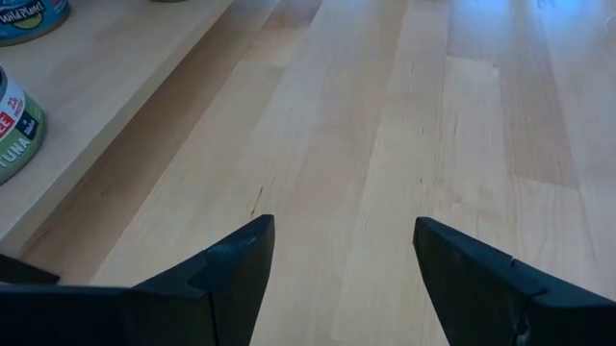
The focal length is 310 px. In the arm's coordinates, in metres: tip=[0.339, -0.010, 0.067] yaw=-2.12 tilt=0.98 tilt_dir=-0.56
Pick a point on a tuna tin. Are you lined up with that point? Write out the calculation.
Tuna tin: pixel (18, 130)
Spot straight below the gripper: (329, 291)
Gap right in the picture ~ -0.160 m
Gap up in the picture ~ 0.065 m
Picture right, in the arm's axes = (cos(yaw), sin(yaw)) = (cos(-2.12), sin(-2.12)) = (-0.522, -0.853)
Picture up, in the arm's axes = (-sin(yaw), cos(yaw)) = (0.853, -0.522)
Move = gap right * picture right + gap up * picture up = -0.160 * (-0.522, -0.853) + 0.065 * (0.853, -0.522) = (0.139, 0.103) m
Goal = tip + move = (0.339, -0.010) + (0.139, 0.103) = (0.478, 0.093) m
Length of the move = sqrt(0.139**2 + 0.103**2) = 0.173 m
Lined up (within 0.02 m)? 0.173 >= 0.02, so no
